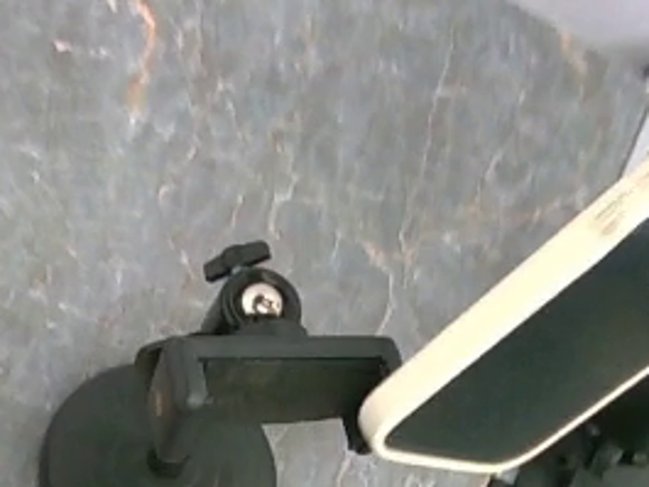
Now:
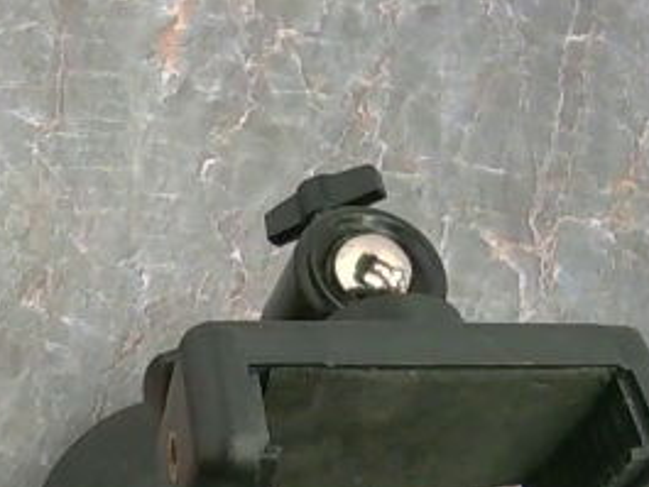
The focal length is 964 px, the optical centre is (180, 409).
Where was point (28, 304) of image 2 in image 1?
[34, 294]
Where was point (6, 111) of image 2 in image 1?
[14, 146]
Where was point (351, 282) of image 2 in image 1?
[250, 310]
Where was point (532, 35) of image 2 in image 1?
[410, 90]
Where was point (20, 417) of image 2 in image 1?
[31, 375]
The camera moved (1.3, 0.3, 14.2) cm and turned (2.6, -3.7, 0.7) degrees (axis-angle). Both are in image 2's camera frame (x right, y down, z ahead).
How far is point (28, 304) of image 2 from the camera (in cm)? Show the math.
Match in image 1: (34, 294)
Lens distortion: small
Without the rotation = (34, 294) rotated by (-2.6, 3.7, -0.7) degrees = (97, 340)
Parallax in x = 97 - 28 = 69 px
Pixels from centre = 97 - 180 = -83 px
Depth = (focal length * move right - pixels from centre * move ahead) / parallax = (964 * 1.3 - (-83) * 14.2) / 69 = (1253.2 - (-1178.6)) / 69 = 2431.8 / 69 = 35.2 cm
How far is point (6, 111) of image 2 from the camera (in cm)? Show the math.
Match in image 1: (14, 146)
Lens distortion: small
Without the rotation = (14, 146) rotated by (-2.6, 3.7, -0.7) degrees = (76, 196)
Parallax in y = 196 - 111 = 85 px
Pixels from centre = 196 - 409 = -213 px
Depth = (focal length * move down - pixels from centre * move ahead) / parallax = (964 * 0.3 - (-213) * 14.2) / 85 = (289.2 - (-3024.6)) / 85 = 3313.8 / 85 = 39.0 cm
